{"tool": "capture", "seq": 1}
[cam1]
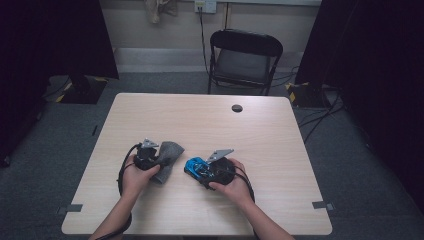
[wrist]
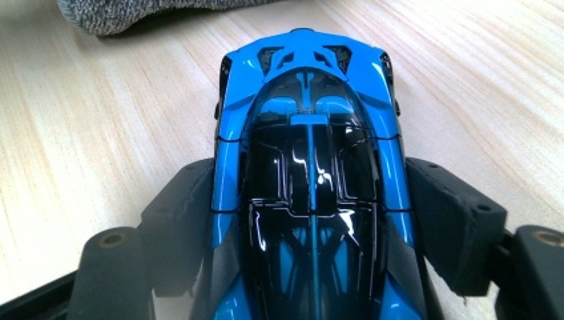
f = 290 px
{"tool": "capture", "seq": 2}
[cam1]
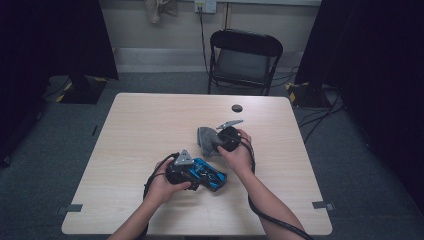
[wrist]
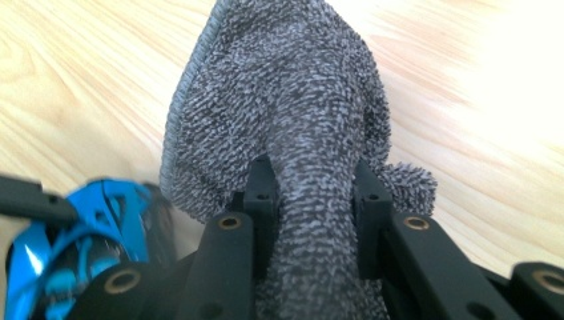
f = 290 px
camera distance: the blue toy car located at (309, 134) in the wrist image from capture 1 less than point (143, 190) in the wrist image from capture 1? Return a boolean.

true

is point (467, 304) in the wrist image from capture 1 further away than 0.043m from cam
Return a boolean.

true

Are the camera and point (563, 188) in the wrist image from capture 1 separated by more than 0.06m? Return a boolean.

true

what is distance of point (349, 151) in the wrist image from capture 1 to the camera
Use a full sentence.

Seen from the camera, point (349, 151) in the wrist image from capture 1 lies at a depth of 0.078m.

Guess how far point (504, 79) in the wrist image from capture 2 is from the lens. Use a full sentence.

Relative to the camera, point (504, 79) in the wrist image from capture 2 sits at a depth of 0.185m.

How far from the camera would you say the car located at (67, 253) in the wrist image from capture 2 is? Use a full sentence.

Along the camera's viewing axis, the car located at (67, 253) in the wrist image from capture 2 is 0.128m out.

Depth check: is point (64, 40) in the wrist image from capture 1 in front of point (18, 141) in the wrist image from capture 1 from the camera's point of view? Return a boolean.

false

